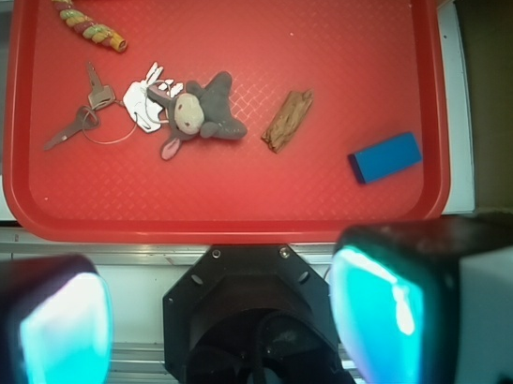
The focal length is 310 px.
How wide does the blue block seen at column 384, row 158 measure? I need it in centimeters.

Roughly 3.2cm

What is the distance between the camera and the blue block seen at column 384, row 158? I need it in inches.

Roughly 11.1in

